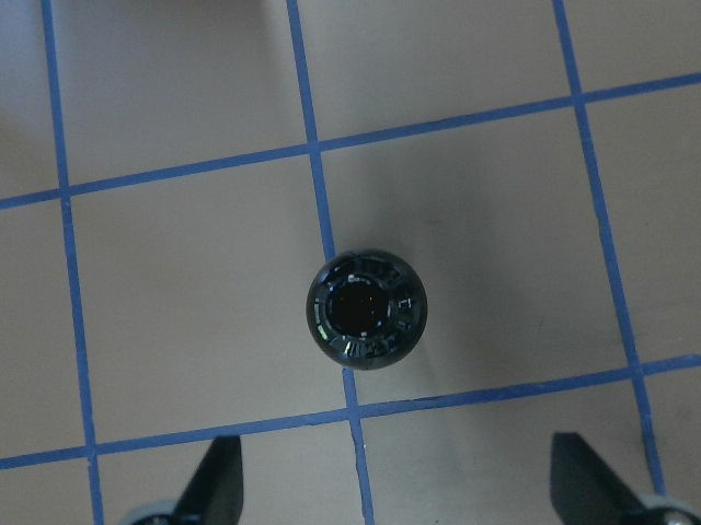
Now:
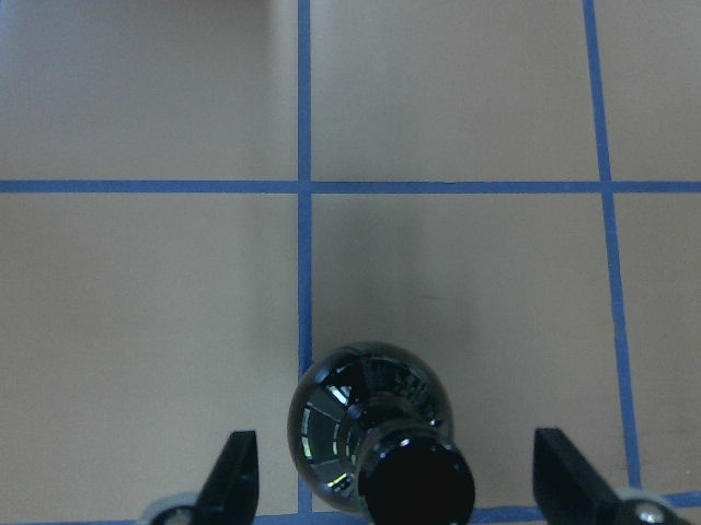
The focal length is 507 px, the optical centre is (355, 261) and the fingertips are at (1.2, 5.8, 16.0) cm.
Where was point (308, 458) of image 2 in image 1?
[326, 340]
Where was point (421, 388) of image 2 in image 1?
[399, 278]
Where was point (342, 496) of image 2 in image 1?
[355, 357]
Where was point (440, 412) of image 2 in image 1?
[415, 295]
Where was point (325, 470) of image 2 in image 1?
[339, 343]
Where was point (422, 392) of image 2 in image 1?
[400, 280]
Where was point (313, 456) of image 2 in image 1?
[329, 337]
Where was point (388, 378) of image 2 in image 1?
[373, 271]
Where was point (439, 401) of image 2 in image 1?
[414, 288]
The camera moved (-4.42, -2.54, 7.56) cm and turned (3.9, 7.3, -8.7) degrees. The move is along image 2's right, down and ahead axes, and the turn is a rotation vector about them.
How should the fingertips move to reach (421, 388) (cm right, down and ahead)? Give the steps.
In image 1: (399, 278)
Lens distortion: small
Corrected for the turn = (399, 278) rotated by (-3.9, -7.3, 8.7) degrees = (329, 314)
Shift in x = 329 - 421 = -92 px
Pixels from centre = 329 - 355 = -26 px
Depth = (focal length · move right - pixels from centre · move ahead) / shift = (507 · (-4.42) - (-26) · 7.56) / (-92) = (-2240.94 - (-196.56)) / (-92) = -2044.38 / (-92) = 22.2 cm
Right of the camera = (x - centre x) · depth / focal length = (421 - 355) · 22.2 / 507 = 2.9 cm
Down from the camera = (y - centre y) · depth / focal length = (388 - 261) · 22.2 / 507 = 5.6 cm
Offset = (right, down, depth) - fingertips = (2.9, 5.6, 22.2) - (1.2, 5.8, 16.0) = (1.7, -0.2, 6.2) cm
Would closing now pinch that exact spot? no
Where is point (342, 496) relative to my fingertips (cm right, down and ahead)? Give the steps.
In image 1: (355, 357)
Lens distortion: small
Corrected for the turn = (355, 357) rotated by (-3.9, -7.3, 8.7) degrees = (272, 388)
Shift in y = 388 - 496 = -108 px
Pixels from centre = 388 - 261 = 127 px
Depth = (focal length · move down - pixels from centre · move ahead) / shift = (507 · (-2.54) - 127 · 7.56) / (-108) = (-1287.78 - 960.12) / (-108) = -2247.9 / (-108) = 20.8 cm
Right of the camera = (x - centre x) · depth / focal length = (342 - 355) · 20.8 / 507 = -0.5 cm
Down from the camera = (y - centre y) · depth / focal length = (496 - 261) · 20.8 / 507 = 9.6 cm
Offset = (right, down, depth) - fingertips = (-0.5, 9.6, 20.8) - (1.2, 5.8, 16.0) = (-1.7, 3.8, 4.8) cm
Would closing now pinch that exact spot? no
